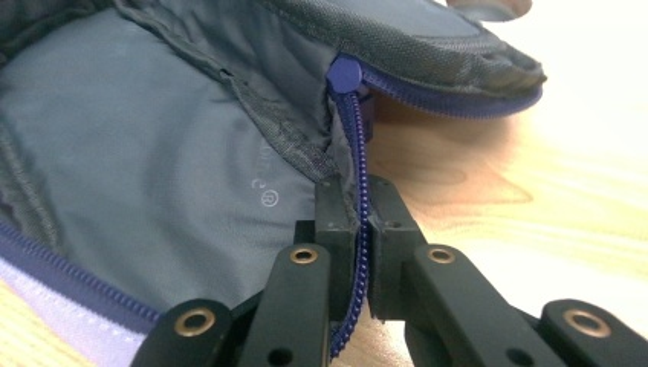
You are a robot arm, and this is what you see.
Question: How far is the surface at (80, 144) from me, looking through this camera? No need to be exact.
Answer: The depth is 143 mm.

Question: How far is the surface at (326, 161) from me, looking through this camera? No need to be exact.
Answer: The depth is 117 mm.

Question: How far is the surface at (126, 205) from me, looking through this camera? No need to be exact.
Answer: The depth is 117 mm.

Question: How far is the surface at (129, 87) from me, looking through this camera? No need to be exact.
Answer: The depth is 165 mm.

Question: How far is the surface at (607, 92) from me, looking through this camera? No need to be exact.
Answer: The depth is 153 mm.

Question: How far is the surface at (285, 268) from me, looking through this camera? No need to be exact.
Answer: The depth is 67 mm.

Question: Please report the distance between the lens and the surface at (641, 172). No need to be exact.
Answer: Maybe 131 mm.

